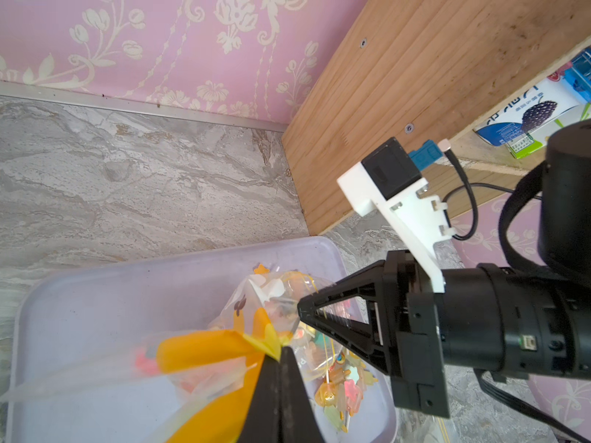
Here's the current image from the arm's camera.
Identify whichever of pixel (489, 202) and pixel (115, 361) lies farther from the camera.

pixel (489, 202)

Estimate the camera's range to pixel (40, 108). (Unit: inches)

11 inches

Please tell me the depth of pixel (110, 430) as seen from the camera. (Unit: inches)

8 inches

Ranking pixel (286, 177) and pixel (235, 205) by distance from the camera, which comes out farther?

pixel (286, 177)

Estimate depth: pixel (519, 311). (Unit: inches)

6 inches

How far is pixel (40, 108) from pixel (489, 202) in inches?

34 inches

